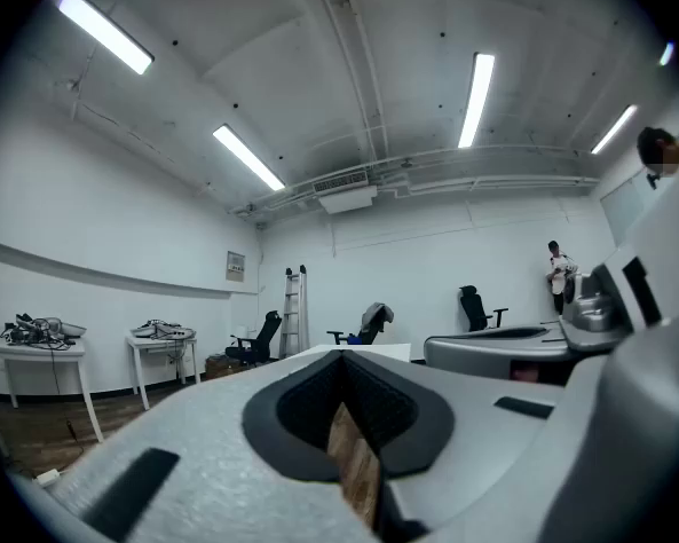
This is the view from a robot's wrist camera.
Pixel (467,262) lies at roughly 2.56 m from the camera.
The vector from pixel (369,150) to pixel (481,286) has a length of 2.92 m.
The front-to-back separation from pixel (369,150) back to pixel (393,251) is 0.59 m.
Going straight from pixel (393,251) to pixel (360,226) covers 0.80 m.
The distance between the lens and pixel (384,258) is 3.00 m.
